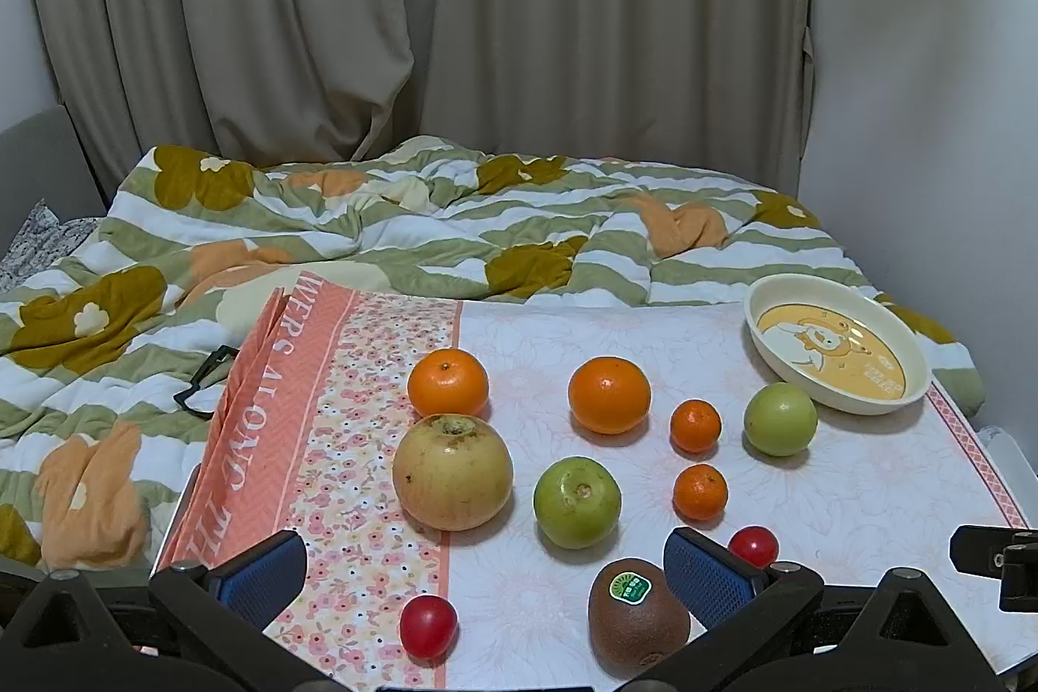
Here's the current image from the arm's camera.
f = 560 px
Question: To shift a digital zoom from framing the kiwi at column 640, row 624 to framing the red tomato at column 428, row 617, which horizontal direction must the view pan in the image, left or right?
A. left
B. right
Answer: A.

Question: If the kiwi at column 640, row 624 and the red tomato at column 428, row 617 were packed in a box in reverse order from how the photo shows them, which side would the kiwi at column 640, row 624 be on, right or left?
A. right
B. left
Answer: B.

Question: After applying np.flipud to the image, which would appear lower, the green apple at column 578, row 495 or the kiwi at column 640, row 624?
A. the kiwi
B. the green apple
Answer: B.

